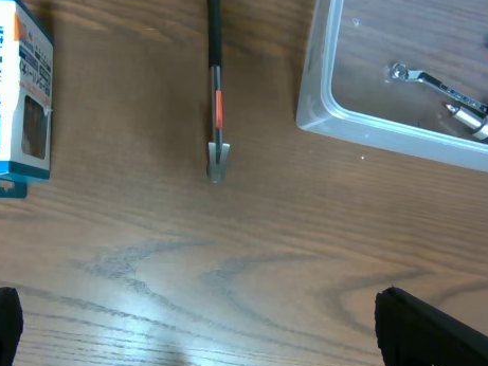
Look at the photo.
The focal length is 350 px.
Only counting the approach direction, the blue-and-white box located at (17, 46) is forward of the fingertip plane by 19.1 centimetres.
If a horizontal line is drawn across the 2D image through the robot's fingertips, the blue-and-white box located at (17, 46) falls above it.
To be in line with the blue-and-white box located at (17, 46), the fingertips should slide 13.9 centimetres left.
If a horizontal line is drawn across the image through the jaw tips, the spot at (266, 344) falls below it.
